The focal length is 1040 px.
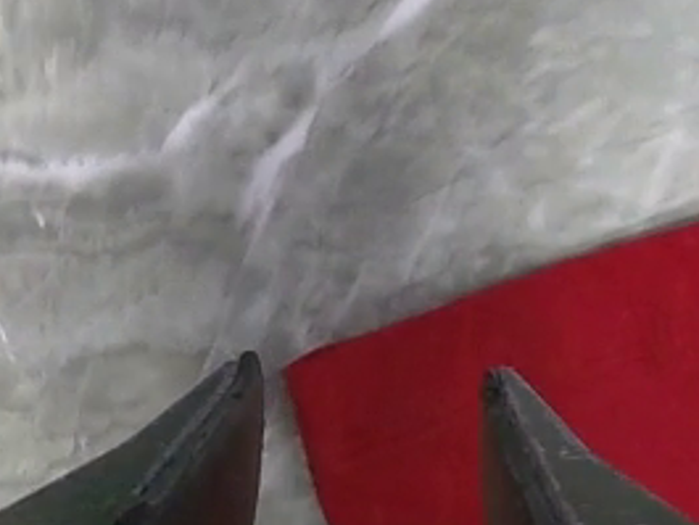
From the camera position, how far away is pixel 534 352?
194mm

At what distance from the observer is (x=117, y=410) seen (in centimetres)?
17.9

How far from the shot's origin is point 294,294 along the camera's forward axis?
18.2 centimetres

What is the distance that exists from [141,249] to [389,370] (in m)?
0.05

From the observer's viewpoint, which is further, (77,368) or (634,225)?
(634,225)

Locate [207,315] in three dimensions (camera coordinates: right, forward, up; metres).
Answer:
(-0.024, 0.179, -0.009)

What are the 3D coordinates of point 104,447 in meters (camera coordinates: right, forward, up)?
(-0.042, 0.180, -0.032)

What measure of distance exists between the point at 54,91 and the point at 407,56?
58 mm

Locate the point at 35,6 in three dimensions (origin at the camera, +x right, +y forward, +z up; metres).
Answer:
(-0.048, 0.161, 0.039)

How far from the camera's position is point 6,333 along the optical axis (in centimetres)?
17.1

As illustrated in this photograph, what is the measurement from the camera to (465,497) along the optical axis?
0.631 feet

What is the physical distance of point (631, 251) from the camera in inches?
7.69

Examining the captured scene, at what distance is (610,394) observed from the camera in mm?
198

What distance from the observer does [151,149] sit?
0.17 m

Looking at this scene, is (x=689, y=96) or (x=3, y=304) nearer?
(x=3, y=304)

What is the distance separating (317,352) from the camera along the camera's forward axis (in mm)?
185

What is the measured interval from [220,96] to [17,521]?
95 millimetres

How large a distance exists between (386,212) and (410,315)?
0.065ft

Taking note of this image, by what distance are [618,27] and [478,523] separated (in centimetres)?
9.6

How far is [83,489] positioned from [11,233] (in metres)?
0.08
